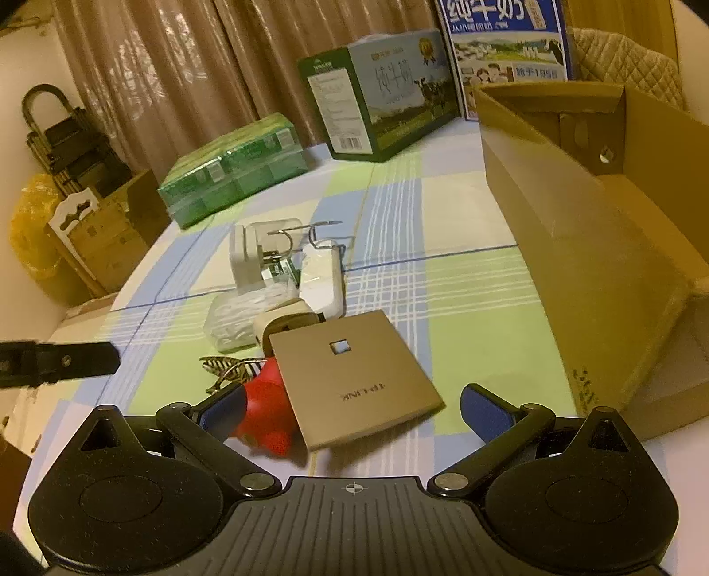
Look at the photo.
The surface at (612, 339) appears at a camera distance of 0.112 m.
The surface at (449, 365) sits 0.219 m from the camera.
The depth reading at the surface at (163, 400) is 0.269 m.
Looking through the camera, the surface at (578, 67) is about 0.405 m away.
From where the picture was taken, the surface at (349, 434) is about 0.176 m away.
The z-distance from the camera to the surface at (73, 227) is 1.059 m.
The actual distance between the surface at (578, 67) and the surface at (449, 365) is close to 0.658 m.
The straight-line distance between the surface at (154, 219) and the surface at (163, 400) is 1.103 m.
